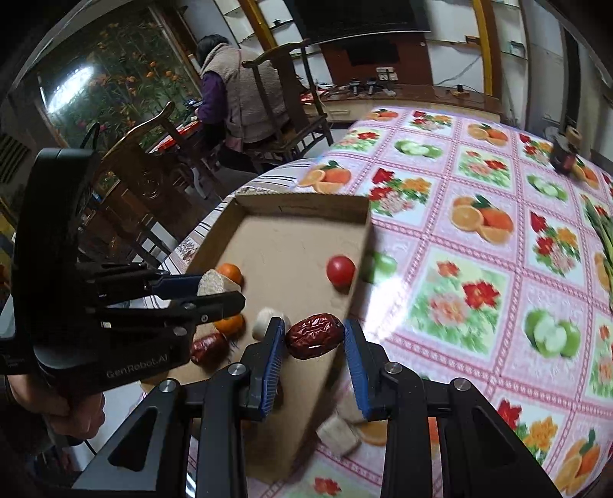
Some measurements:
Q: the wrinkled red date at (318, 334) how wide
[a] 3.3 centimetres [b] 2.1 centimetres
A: b
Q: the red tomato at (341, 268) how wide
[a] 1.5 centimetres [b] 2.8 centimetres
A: b
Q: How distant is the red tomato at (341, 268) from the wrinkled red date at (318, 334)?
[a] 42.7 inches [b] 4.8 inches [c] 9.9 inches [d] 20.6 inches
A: b
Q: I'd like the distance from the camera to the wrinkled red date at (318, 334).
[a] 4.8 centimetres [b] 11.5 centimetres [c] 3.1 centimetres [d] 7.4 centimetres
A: b
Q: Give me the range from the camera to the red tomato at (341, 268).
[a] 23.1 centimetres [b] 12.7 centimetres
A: a
